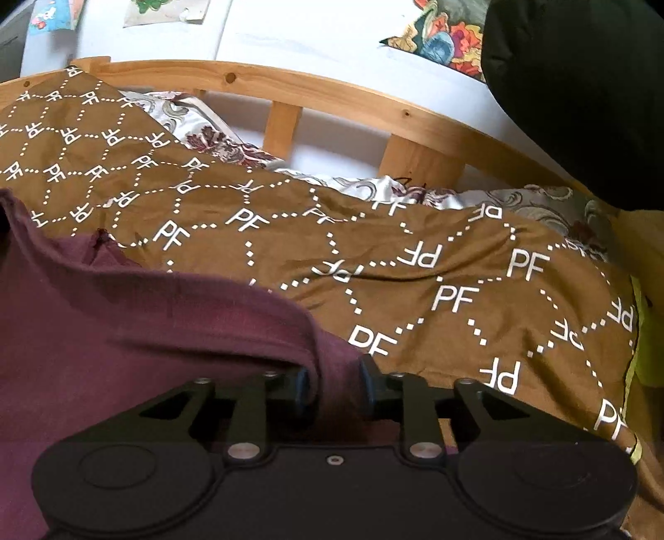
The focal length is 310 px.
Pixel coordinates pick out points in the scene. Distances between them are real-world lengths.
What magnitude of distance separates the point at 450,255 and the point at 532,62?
18.0 cm

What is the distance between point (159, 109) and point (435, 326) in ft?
1.70

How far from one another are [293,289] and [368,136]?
0.32 meters

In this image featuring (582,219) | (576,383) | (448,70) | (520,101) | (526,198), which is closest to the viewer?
(576,383)

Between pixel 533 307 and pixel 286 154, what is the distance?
0.42m

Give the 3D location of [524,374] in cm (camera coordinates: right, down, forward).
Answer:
(13.3, 6.3, 18.5)

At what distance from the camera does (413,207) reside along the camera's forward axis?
0.29m

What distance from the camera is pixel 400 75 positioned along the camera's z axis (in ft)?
1.35

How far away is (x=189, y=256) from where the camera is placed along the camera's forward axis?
245 mm

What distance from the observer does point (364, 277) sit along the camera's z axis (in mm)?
254

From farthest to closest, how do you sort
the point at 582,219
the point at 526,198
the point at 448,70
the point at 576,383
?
the point at 448,70 → the point at 526,198 → the point at 582,219 → the point at 576,383

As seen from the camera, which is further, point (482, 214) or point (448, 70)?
point (448, 70)

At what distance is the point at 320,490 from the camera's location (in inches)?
1.77

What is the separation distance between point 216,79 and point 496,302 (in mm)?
521

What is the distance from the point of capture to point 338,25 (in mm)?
383

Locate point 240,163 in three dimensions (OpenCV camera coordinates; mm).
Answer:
(-137, -174, 400)

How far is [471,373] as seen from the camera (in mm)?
196

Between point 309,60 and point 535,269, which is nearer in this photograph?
point 535,269

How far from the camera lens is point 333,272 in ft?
0.82

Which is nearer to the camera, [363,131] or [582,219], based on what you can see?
[582,219]

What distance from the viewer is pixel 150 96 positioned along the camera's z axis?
40.0 centimetres

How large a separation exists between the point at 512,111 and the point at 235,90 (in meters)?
0.41

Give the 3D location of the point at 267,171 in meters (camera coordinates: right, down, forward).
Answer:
(-0.083, -0.136, 0.344)
